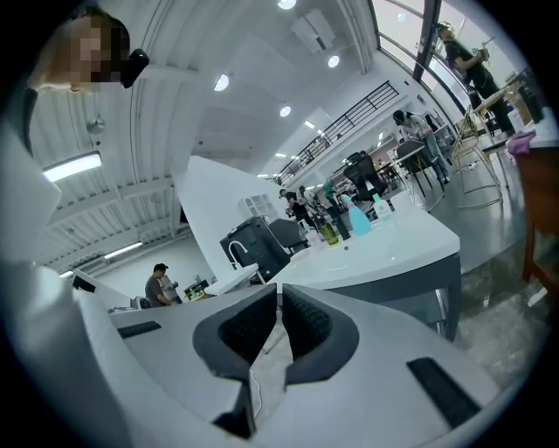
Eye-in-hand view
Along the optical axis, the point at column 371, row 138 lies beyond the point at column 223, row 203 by 1.5 metres.
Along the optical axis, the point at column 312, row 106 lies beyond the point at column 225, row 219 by 2.0 metres.
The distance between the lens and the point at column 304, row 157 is 6.3 metres.
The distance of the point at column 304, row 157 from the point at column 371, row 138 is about 3.3 metres.
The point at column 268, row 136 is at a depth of 6.3 metres.
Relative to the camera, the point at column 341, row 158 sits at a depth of 5.5 metres.
